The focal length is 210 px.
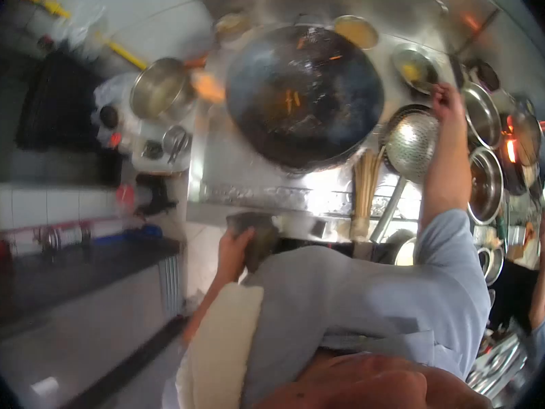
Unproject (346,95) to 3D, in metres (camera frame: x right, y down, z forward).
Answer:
(0.225, -0.325, 0.538)

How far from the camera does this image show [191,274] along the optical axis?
54.90 inches

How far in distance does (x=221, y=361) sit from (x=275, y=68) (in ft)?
2.296

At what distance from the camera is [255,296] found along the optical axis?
0.992 feet

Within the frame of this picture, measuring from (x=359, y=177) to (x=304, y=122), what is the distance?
0.234 metres

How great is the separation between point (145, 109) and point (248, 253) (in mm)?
791

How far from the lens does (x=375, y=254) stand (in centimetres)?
91.4

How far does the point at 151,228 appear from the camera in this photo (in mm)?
1291

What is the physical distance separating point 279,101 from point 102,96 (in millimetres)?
1071

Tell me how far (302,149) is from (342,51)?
36.1 centimetres

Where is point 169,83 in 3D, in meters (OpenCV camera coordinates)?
(-0.408, -0.480, 0.658)

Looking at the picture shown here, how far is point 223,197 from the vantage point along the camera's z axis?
0.722m

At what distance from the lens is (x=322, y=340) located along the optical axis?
181 mm

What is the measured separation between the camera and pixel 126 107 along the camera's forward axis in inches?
35.08

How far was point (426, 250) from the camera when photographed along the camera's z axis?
24.4 cm

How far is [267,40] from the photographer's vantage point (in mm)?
513

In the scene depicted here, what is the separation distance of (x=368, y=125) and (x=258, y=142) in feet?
1.086

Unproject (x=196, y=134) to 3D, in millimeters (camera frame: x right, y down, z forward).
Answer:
(-282, -260, 716)
